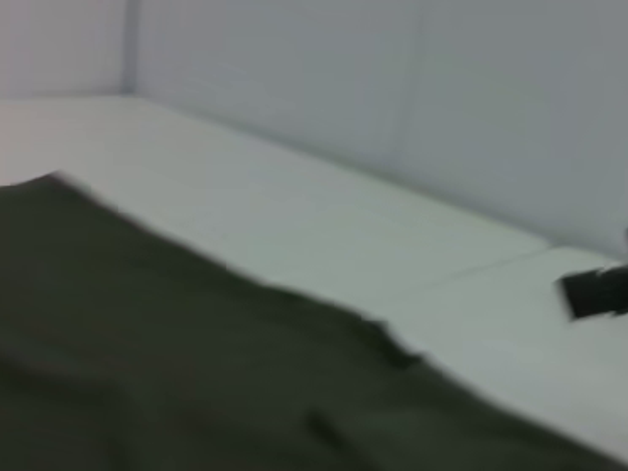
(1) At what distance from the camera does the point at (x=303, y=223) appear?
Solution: 87.3 centimeters.
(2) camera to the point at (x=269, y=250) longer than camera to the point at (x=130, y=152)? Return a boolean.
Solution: False
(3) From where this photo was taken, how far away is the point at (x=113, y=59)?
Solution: 124.2 centimeters.
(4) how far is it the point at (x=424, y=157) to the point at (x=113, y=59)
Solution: 42.4 centimeters.
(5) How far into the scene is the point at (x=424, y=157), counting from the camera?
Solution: 104.7 centimeters.
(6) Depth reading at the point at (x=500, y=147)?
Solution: 99.2 centimeters.
